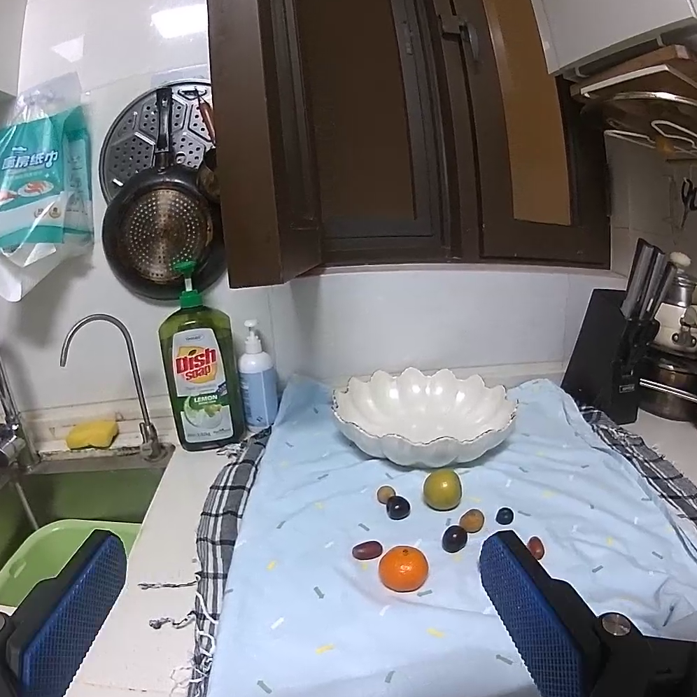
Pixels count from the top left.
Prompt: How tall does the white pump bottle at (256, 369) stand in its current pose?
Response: 0.151 m

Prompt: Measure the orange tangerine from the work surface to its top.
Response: 0.031 m

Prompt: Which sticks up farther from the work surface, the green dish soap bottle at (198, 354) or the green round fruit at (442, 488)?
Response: the green dish soap bottle

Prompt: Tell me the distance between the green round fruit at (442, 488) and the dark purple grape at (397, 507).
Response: 0.056 m

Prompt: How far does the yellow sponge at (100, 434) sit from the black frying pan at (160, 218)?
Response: 0.397 m

